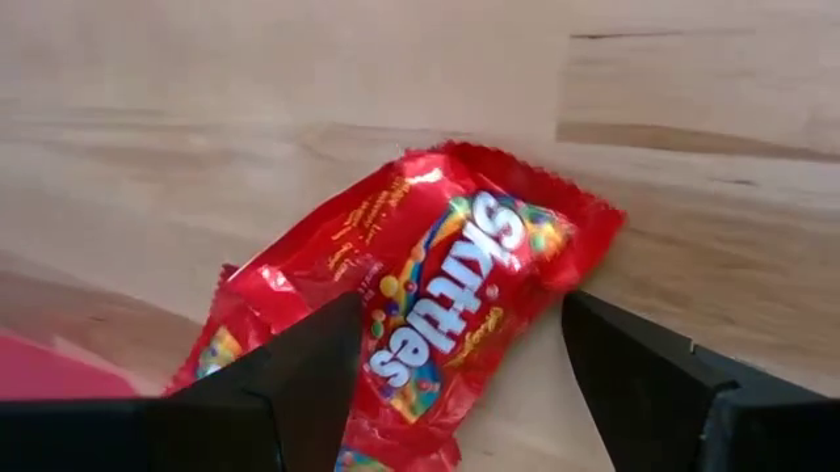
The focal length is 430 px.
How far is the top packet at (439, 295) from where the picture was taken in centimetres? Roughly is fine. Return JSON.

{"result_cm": 10}

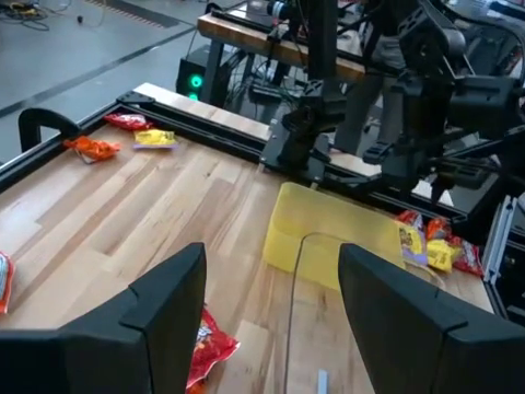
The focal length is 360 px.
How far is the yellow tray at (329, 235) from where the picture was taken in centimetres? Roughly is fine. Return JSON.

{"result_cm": 47}

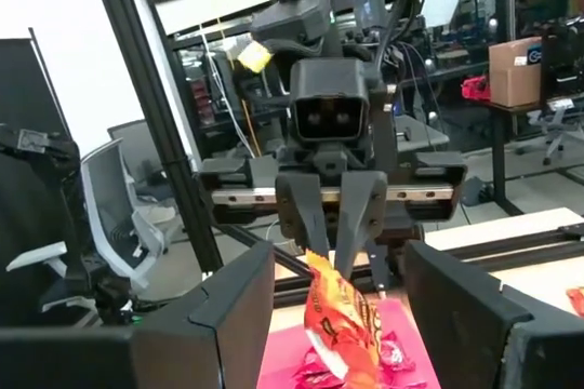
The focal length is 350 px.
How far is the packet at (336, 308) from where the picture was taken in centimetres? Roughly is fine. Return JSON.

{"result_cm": 17}

